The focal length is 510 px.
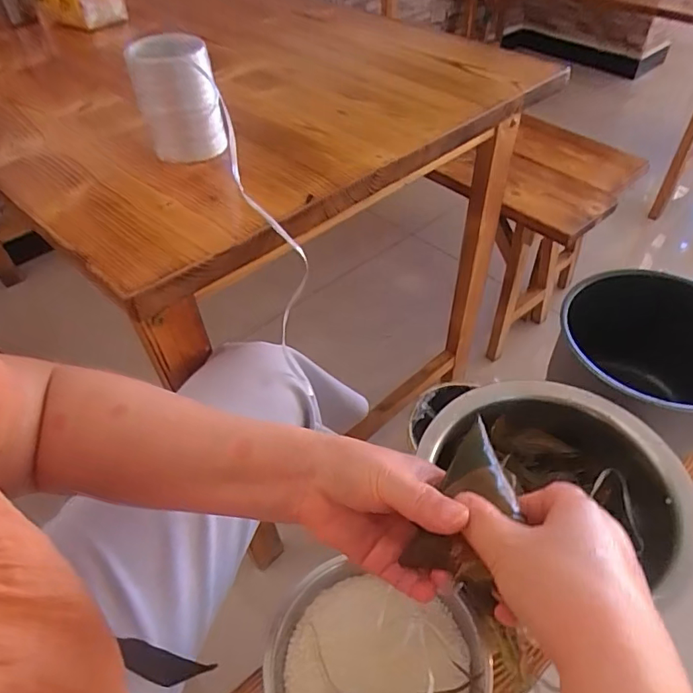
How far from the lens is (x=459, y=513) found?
0.253m

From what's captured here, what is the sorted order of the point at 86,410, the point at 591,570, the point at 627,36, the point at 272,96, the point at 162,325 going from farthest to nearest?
the point at 627,36
the point at 272,96
the point at 162,325
the point at 86,410
the point at 591,570

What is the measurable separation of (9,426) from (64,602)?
4.30 inches

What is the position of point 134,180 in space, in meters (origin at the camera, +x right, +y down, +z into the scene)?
(-0.220, -0.171, 0.562)

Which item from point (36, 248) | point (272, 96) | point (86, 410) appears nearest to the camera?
point (86, 410)

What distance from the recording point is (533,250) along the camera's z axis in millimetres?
1063

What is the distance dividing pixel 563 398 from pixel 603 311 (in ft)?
0.741

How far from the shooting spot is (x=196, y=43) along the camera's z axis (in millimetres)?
538

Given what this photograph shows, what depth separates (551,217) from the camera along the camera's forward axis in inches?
41.55

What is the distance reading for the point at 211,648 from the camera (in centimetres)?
93.3

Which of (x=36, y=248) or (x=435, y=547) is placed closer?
(x=435, y=547)

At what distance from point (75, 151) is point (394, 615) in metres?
0.612

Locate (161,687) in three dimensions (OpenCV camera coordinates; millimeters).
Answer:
(-154, 283, 414)

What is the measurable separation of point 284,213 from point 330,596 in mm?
375

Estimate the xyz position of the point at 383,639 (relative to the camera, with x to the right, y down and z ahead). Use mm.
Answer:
(36, 281, 472)

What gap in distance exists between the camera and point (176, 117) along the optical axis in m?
0.554

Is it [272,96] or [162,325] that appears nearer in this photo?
[162,325]

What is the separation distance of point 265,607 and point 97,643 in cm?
77.4

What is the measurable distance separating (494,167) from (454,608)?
2.106 feet

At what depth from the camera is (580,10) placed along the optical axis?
221.4 centimetres

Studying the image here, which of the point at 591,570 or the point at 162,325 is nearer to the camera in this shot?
the point at 591,570

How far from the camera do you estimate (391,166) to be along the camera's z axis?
54.7 cm

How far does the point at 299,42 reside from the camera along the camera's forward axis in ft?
2.816
